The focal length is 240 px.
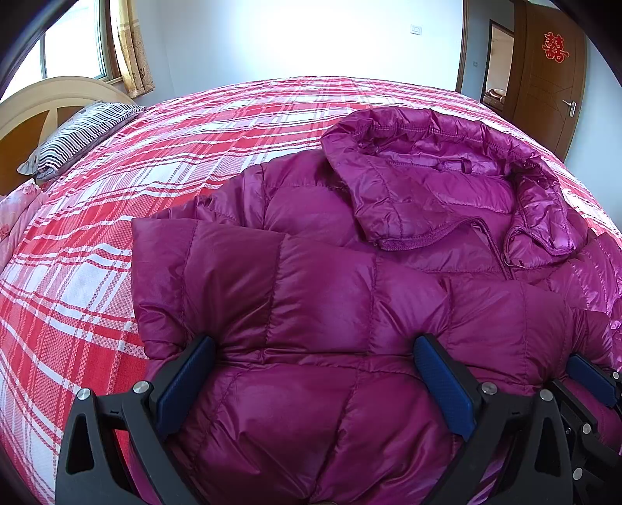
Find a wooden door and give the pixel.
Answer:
(544, 86)

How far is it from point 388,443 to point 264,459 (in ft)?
0.153

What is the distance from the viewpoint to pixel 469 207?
15.6cm

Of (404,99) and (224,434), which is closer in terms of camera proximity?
(224,434)

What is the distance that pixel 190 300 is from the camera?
0.326ft

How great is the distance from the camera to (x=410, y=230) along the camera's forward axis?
11.8 cm

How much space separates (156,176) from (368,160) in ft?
0.821

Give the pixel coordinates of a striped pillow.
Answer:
(74, 136)

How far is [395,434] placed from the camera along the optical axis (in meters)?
0.071

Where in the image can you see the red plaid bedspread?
(97, 272)

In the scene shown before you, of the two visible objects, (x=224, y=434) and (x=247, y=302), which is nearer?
(x=224, y=434)

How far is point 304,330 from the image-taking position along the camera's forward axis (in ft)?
0.322

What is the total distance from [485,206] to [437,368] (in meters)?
0.155

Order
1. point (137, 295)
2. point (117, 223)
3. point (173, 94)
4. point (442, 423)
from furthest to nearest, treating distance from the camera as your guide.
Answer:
1. point (173, 94)
2. point (117, 223)
3. point (137, 295)
4. point (442, 423)

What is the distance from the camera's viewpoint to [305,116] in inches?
13.04

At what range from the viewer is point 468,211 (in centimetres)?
15.1

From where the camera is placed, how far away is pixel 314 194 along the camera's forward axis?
136mm

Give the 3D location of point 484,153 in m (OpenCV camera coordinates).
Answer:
(0.171, -0.114, 0.172)

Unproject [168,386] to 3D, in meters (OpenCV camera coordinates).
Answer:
(-0.050, 0.042, 0.065)
